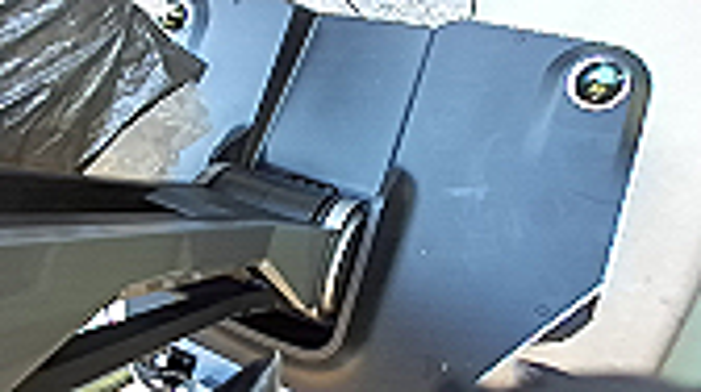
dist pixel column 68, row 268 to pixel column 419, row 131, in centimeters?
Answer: My estimate is 34.0 centimeters.
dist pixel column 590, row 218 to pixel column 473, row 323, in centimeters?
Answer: My estimate is 15.0 centimeters.
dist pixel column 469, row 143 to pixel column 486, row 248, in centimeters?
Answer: My estimate is 11.0 centimeters.
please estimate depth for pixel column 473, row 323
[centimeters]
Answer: 37.2 centimeters.
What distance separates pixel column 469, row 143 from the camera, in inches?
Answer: Depth: 15.7 inches.
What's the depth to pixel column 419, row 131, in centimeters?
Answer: Looks like 41.7 centimeters.
